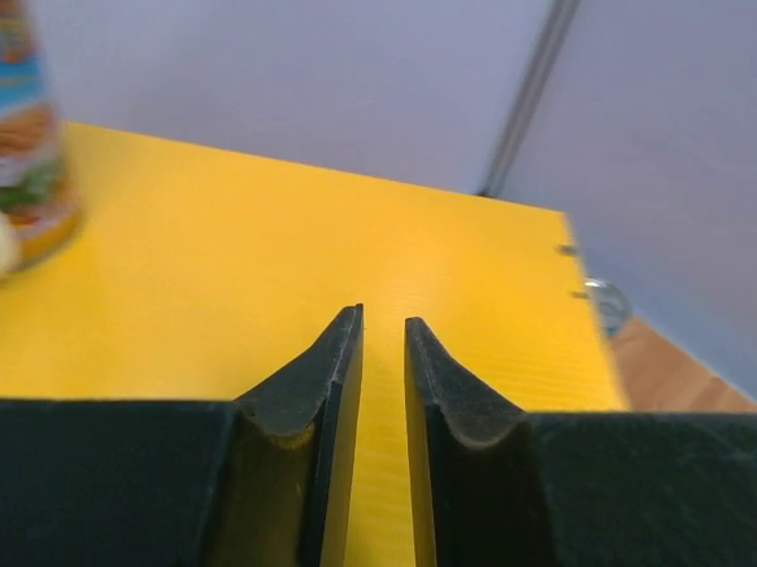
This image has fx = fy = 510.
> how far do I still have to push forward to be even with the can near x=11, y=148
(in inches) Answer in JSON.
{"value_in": 2.1}
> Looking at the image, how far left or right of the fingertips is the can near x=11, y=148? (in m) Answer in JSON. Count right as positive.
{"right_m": -0.126}
